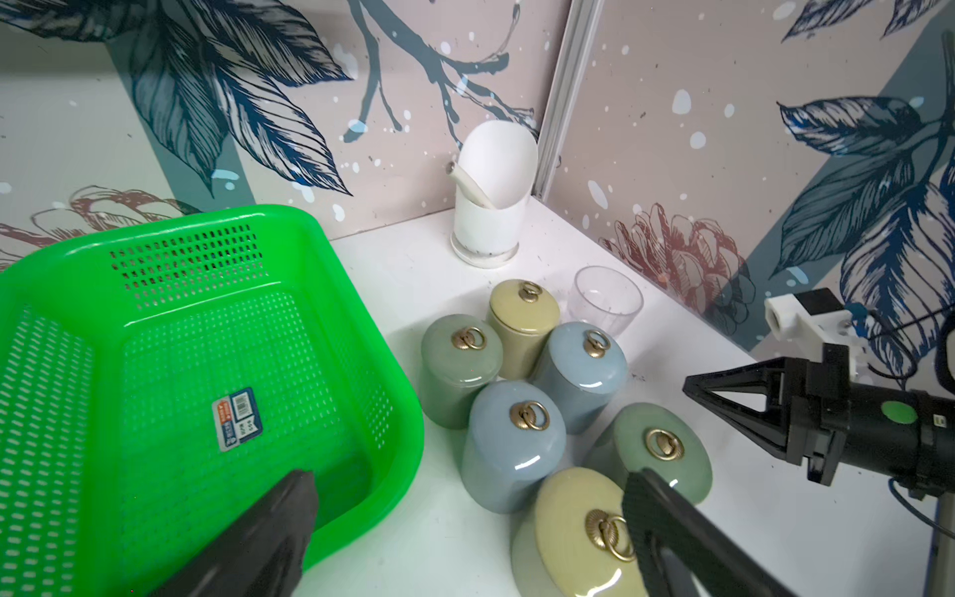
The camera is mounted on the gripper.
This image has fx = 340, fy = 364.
the bright green perforated plastic basket at [207, 337] depth along approach from fingertips (mm) = 258
the small sticker at [237, 419] depth along approach from fingertips (mm) = 175
lateral correction for the bright green perforated plastic basket at [207, 337] = left
